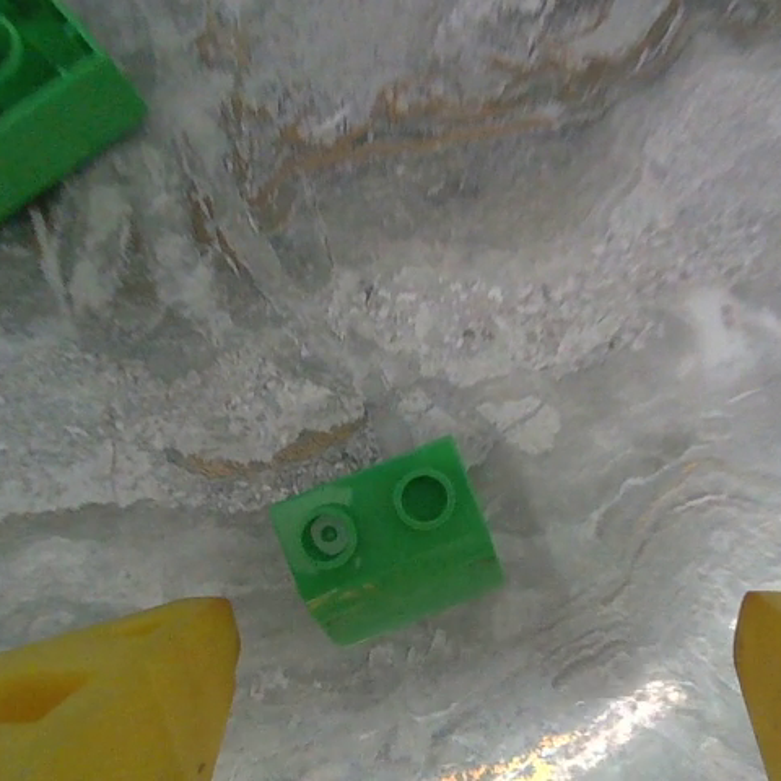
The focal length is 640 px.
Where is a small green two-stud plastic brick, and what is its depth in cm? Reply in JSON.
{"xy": [383, 541], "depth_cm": 9.9}
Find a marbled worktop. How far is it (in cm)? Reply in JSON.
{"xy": [679, 326], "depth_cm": 13.8}
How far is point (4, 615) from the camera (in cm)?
12.2
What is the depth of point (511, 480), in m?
0.132
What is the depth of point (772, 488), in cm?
13.6
